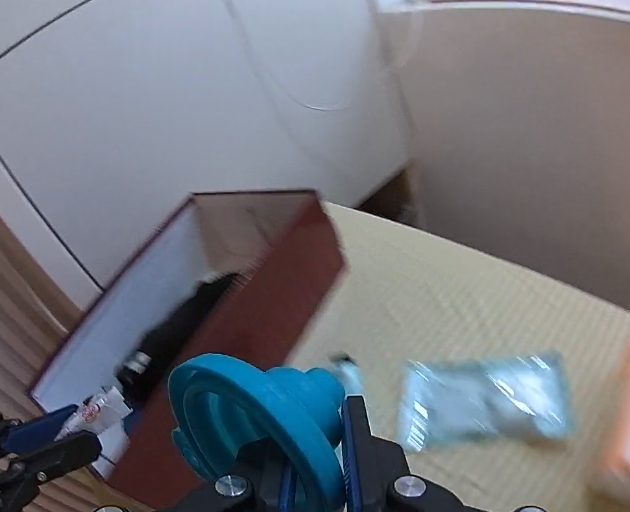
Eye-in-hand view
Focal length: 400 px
- viewer distance to the spot at [131, 47]: 40.8 centimetres
- distance camera to the spot at [348, 344]: 35.2 centimetres
- lens-to-spot at [616, 463] distance: 16.2 centimetres
